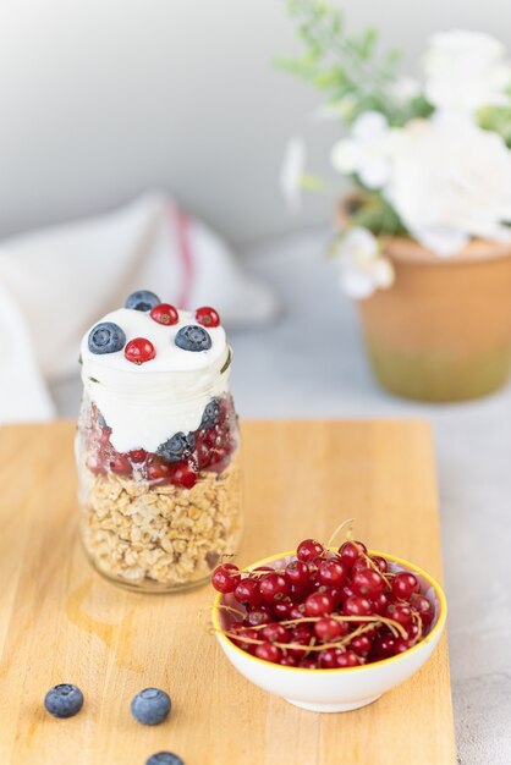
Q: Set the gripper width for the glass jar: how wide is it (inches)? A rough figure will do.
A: 3 inches
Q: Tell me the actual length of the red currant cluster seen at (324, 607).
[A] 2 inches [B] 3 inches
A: [B]
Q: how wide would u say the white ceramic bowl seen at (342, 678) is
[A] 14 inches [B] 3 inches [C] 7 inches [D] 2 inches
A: [B]
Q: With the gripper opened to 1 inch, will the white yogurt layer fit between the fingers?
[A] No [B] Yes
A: [A]
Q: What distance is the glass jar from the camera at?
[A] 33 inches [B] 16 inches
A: [A]
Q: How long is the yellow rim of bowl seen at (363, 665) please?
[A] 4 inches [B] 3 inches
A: [A]
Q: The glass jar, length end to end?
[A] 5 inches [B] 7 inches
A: [A]
